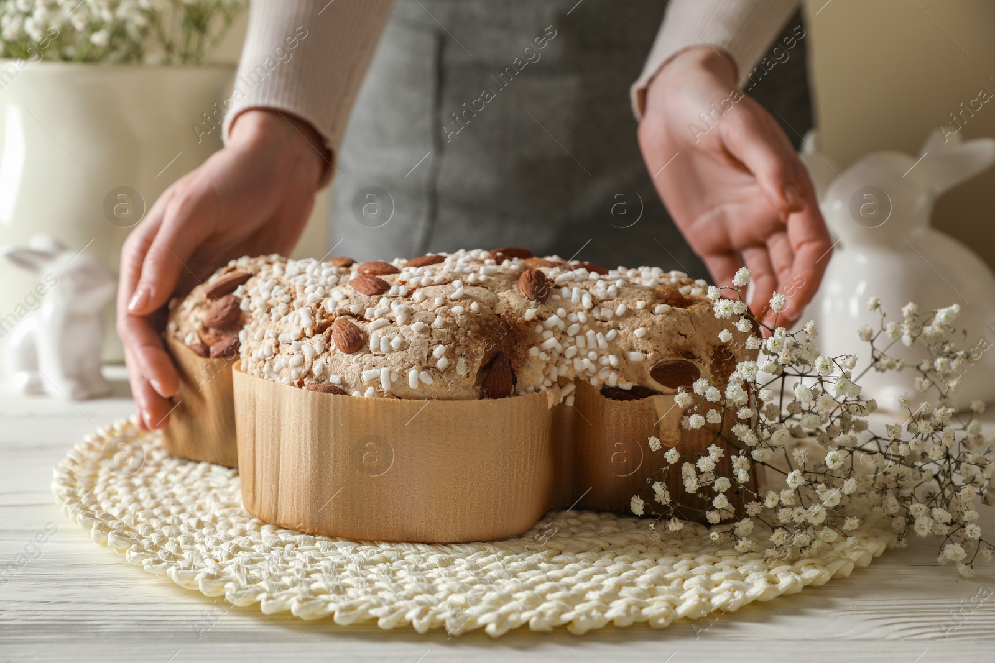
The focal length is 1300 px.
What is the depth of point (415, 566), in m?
0.584
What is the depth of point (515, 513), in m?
0.617
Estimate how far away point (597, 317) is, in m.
0.631
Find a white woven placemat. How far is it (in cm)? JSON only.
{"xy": [417, 575], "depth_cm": 57.6}
